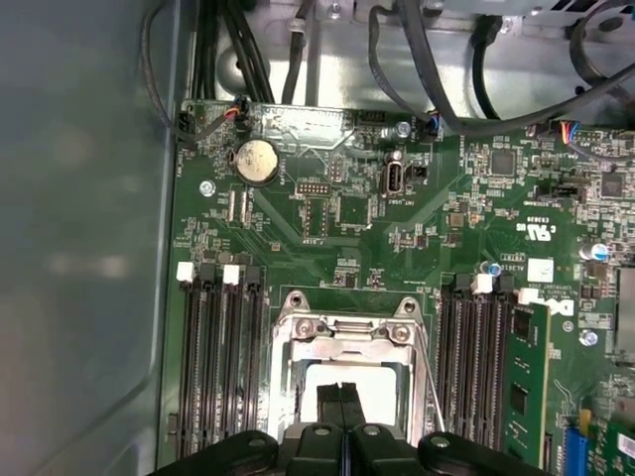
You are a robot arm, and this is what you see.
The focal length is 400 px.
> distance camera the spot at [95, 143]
0.123 m
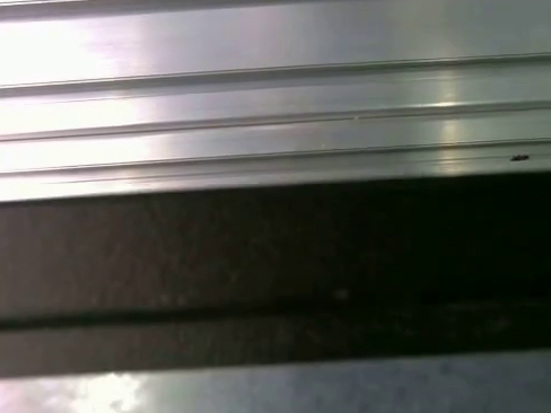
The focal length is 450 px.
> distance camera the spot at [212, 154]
0.218 m
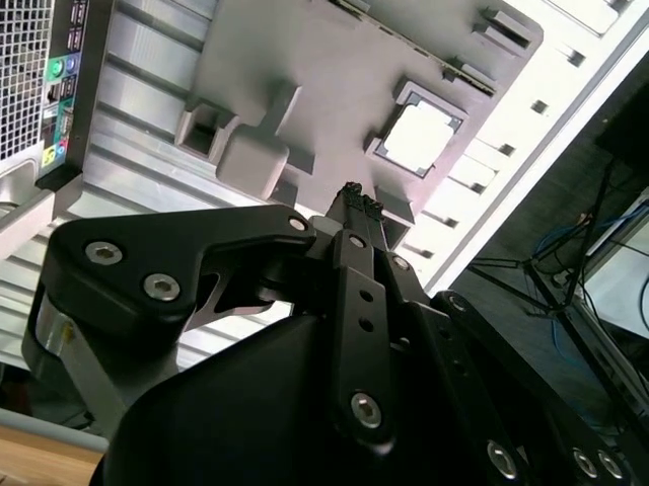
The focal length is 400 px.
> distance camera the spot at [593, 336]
1.124 m
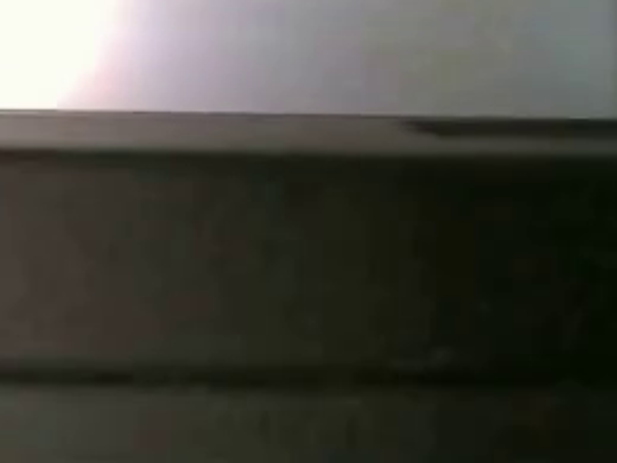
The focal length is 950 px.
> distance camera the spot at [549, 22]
0.217 m
